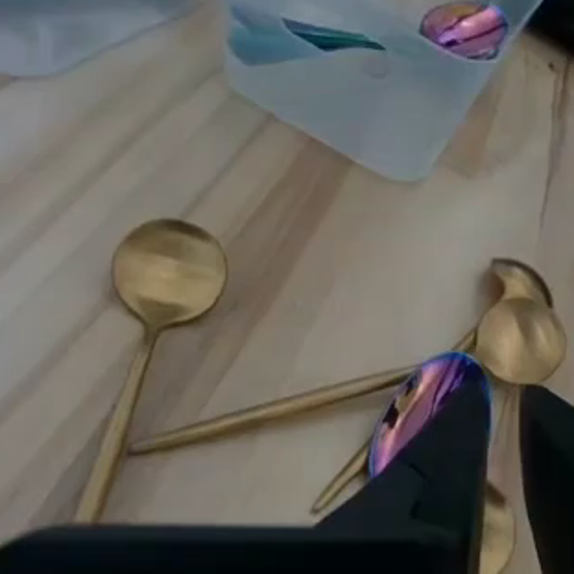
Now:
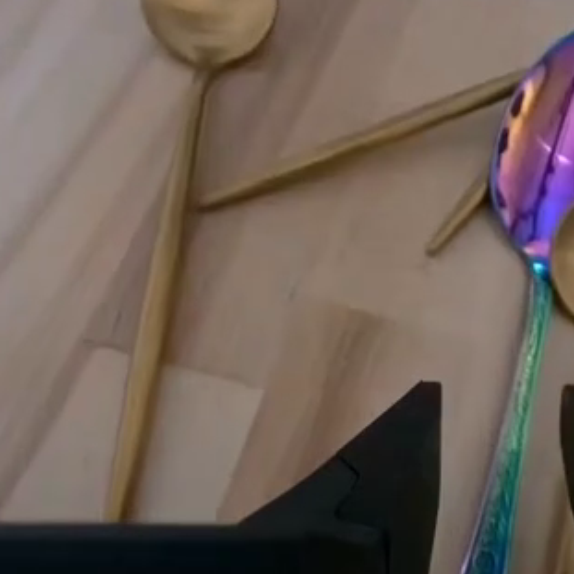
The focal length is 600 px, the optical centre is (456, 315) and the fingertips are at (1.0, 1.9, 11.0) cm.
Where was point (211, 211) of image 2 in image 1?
[138, 456]
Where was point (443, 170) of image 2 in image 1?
[334, 440]
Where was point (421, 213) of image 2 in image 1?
[312, 475]
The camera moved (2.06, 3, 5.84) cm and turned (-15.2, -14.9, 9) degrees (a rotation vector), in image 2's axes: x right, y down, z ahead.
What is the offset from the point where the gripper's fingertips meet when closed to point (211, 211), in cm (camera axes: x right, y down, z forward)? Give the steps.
Same point in image 1: (138, 456)
Lens distortion: small
Without the rotation = (138, 456) rotated by (15.2, 14.9, -9) degrees = (334, 320)
Parallax in x = 334 - 211 = 123 px
Pixels from centre = 334 - 456 = -122 px
Depth = (focal length * move right - pixels from centre * move ahead) / parallax = (600 * 2.06 - (-122) * 5.84) / 123 = (1236 - (-712.48)) / 123 = 1948.48 / 123 = 15.8 cm
Right of the camera = (x - centre x) * depth / focal length = (211 - 456) * 15.8 / 600 = -6.5 cm
Down from the camera = (y - centre y) * depth / focal length = (211 - 315) * 15.8 / 600 = -2.7 cm
Offset = (right, down, depth) - fingertips = (-6.5, -2.7, 15.8) - (1.0, 1.9, 11.0) = (-7.5, -4.6, 4.8) cm
Between the fingers? no
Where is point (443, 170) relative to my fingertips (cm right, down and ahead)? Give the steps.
Same point in image 1: (334, 440)
Lens distortion: small
Without the rotation = (334, 440) rotated by (15.2, 14.9, -9) degrees = (501, 283)
Parallax in y = 283 - 170 = 113 px
Pixels from centre = 283 - 315 = -32 px
Depth = (focal length * move down - pixels from centre * move ahead) / parallax = (600 * 3 - (-32) * 5.84) / 113 = (1800 - (-186.88)) / 113 = 1986.88 / 113 = 17.6 cm
Right of the camera = (x - centre x) * depth / focal length = (443 - 456) * 17.6 / 600 = -0.4 cm
Down from the camera = (y - centre y) * depth / focal length = (170 - 315) * 17.6 / 600 = -4.3 cm
Offset = (right, down, depth) - fingertips = (-0.4, -4.3, 17.6) - (1.0, 1.9, 11.0) = (-1.4, -6.2, 6.6) cm
Between the fingers? no
